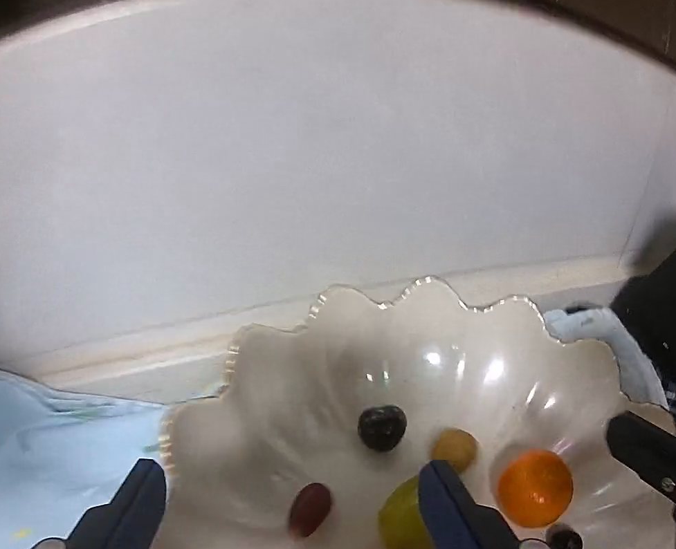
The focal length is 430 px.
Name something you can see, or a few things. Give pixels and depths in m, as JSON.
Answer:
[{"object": "scalloped white bowl", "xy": [435, 327], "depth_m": 0.259}]

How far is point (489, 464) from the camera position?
0.23 meters

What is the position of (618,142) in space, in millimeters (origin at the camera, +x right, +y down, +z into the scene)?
(218, -113, 269)

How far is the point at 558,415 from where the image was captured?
0.23 m

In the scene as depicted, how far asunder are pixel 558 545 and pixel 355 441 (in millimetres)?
135

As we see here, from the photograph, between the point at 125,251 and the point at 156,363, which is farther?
the point at 156,363

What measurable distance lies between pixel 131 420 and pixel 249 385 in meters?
0.09

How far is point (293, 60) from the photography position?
0.18m

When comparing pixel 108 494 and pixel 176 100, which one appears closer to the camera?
pixel 176 100

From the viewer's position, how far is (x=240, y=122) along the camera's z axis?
0.19 meters

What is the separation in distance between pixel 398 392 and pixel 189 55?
0.22 metres

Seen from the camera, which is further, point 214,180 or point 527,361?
point 527,361

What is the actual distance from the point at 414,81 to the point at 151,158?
136mm

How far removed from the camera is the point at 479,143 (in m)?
0.24

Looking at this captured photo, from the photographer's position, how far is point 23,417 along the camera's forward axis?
0.686ft

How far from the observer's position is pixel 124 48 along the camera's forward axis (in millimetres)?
150

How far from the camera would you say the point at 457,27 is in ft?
0.63

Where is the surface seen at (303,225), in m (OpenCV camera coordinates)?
(-0.019, -0.028, 0.236)
